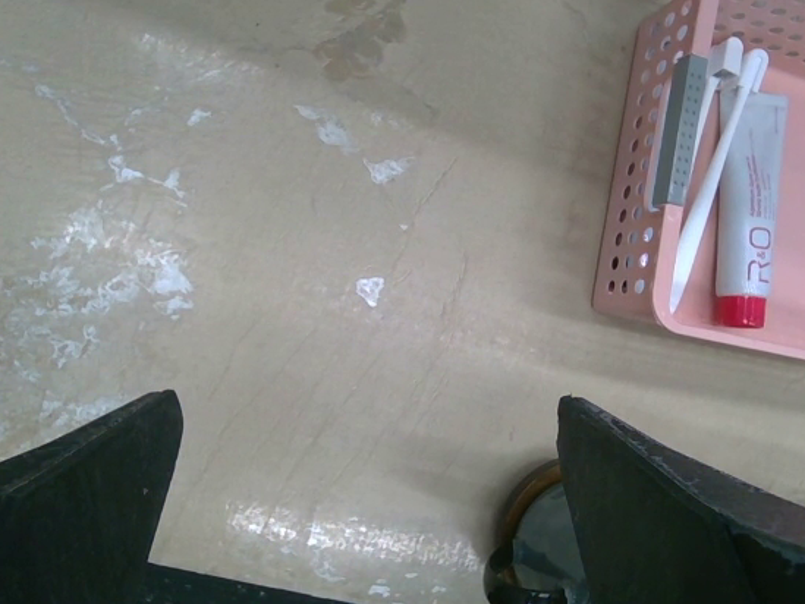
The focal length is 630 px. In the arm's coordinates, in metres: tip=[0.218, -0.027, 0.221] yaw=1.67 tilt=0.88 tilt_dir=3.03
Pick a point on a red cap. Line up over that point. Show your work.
Red cap: pixel (738, 310)
Spot straight below the gripper: (287, 349)
Error right in the picture ~ 0.283 m
Error up in the picture ~ 0.024 m
Picture right, in the arm's axes = (cos(yaw), sin(yaw)) = (cos(1.67), sin(1.67)) = (-0.099, 0.995)
Picture up, in the arm's axes = (-sin(yaw), cos(yaw)) = (-0.995, -0.099)
Move = error right * picture right + error up * picture up = 0.283 * (-0.099, 0.995) + 0.024 * (-0.995, -0.099) = (-0.052, 0.279) m
New position = tip + move = (0.218, -0.027) + (-0.052, 0.279) = (0.166, 0.252) m
Distance to move = sqrt((-0.052)**2 + 0.279**2) = 0.284 m
Lined up to begin with (within 0.02 m)? 0.284 >= 0.02, so no
